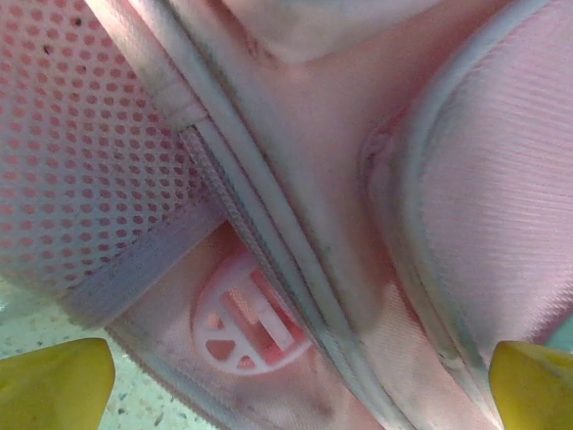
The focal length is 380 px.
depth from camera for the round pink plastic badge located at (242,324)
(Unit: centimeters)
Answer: 10.2
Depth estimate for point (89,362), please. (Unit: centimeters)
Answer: 8.5
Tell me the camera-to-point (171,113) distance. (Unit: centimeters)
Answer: 7.9
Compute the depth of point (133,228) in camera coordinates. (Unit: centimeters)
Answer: 8.9
